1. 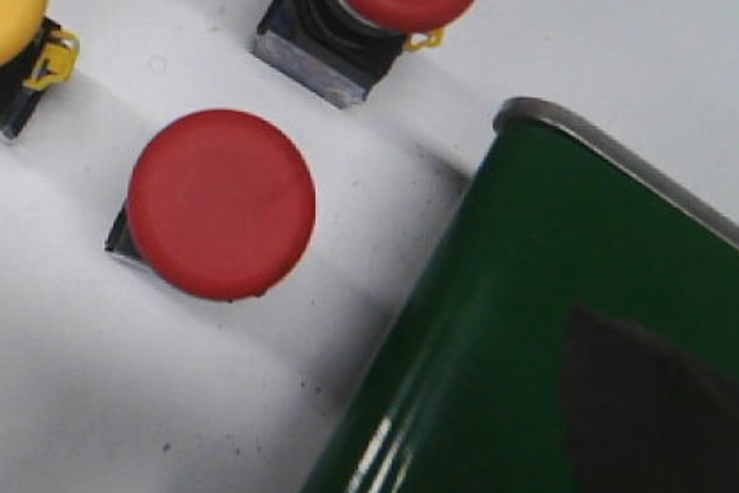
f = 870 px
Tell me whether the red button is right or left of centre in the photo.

left

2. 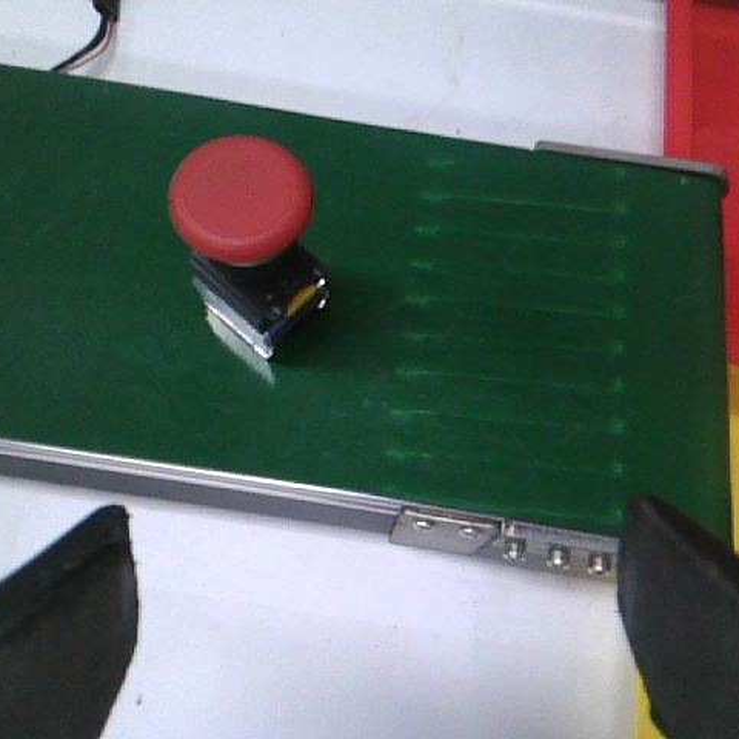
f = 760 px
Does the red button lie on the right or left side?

left

